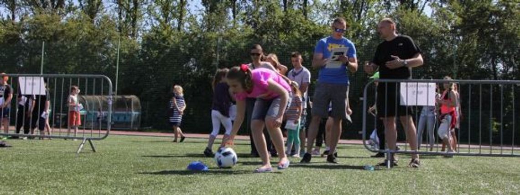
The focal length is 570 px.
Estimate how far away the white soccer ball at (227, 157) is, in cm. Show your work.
Edge pixels: (214, 157), (237, 157)
Actual size ≈ 24.9 cm
Size in the image = 237 − 214 = 23 px
Depth = focal length × actual size ÷ size in the image = 570 × 24.9 ÷ 23 = 617.1 cm
